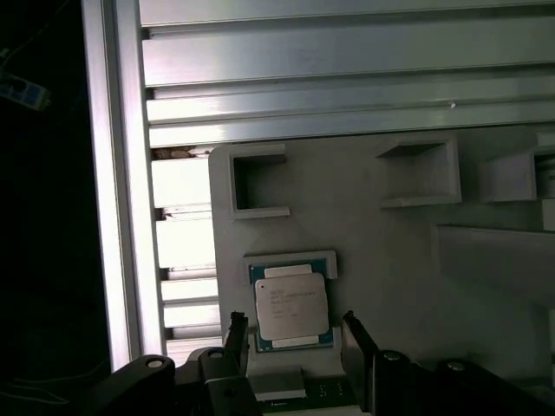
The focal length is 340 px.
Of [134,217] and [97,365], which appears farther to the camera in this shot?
[97,365]

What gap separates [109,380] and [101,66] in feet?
0.670

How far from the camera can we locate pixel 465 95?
0.229 meters

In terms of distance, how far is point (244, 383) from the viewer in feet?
0.298

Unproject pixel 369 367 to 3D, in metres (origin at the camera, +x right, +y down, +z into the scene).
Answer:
(0.032, 0.052, 0.116)

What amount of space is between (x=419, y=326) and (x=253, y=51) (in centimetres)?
21.0

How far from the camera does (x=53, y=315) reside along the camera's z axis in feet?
3.442

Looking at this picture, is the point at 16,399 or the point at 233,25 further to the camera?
the point at 16,399

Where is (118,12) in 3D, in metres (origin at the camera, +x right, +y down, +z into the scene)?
(-0.103, -0.133, 0.223)

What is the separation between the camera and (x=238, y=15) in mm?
224

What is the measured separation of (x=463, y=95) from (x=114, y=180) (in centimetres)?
23.9

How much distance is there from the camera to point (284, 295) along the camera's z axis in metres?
0.206

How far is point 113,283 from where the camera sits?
223 mm

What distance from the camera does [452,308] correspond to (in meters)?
0.223

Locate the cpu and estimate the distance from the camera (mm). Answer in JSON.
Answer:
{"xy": [291, 308], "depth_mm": 206}

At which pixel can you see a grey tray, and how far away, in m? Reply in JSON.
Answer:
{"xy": [364, 234], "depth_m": 0.221}

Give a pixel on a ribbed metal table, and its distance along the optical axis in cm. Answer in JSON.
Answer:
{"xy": [346, 52], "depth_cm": 22.6}

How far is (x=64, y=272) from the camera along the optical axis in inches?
41.21

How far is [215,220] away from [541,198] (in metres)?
0.202

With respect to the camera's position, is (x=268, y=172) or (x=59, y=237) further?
(x=59, y=237)
